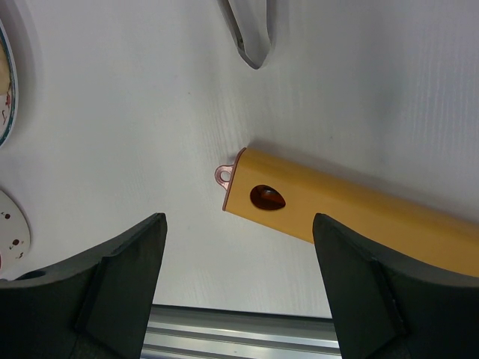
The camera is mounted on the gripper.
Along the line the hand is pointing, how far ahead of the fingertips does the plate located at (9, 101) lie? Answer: Only counting the approach direction, the plate located at (9, 101) is forward of the fingertip plane by 14.3 cm.
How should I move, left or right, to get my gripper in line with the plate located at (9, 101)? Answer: Aligning the TCP with the plate located at (9, 101) requires a shift to the left.
